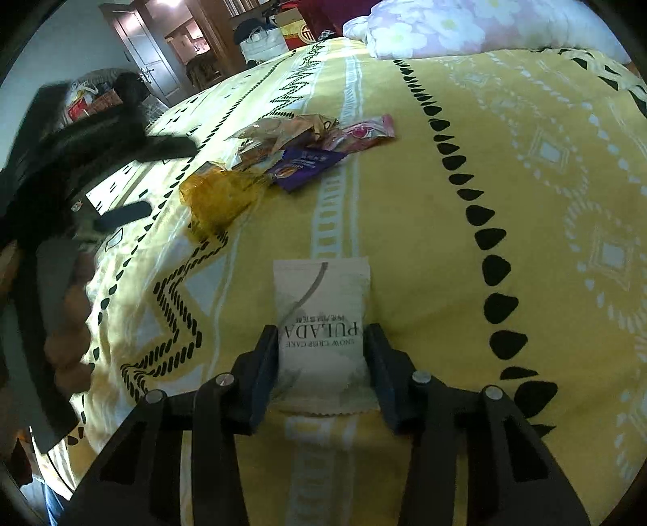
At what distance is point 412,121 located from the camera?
7.45 inches

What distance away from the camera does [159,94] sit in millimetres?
1432

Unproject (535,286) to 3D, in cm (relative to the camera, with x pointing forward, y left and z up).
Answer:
(8.7, -10.3, -0.8)

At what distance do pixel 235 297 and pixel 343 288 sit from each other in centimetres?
6.9

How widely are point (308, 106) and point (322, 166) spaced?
186 mm

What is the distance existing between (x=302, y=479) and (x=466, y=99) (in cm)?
33.1

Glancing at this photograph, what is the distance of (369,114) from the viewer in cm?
22.0

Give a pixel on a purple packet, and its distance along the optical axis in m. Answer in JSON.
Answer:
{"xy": [305, 166], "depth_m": 0.178}

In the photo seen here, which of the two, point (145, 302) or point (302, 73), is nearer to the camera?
point (145, 302)

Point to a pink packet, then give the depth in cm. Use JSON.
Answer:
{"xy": [364, 132], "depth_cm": 19.1}

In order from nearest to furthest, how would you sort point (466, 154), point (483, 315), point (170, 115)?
point (483, 315)
point (466, 154)
point (170, 115)

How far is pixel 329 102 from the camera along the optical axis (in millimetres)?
271

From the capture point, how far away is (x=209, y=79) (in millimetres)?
2694

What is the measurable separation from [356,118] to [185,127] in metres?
0.480

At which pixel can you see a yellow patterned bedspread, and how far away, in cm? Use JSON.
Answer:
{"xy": [526, 182], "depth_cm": 11.4}

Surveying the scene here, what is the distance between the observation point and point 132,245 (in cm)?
23.5

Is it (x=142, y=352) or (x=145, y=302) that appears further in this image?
(x=145, y=302)

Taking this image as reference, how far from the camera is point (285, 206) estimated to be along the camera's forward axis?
17.1 centimetres

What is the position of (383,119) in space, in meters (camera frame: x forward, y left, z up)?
(0.202, -0.058, 0.145)

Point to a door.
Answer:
(142, 65)

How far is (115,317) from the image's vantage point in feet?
0.576
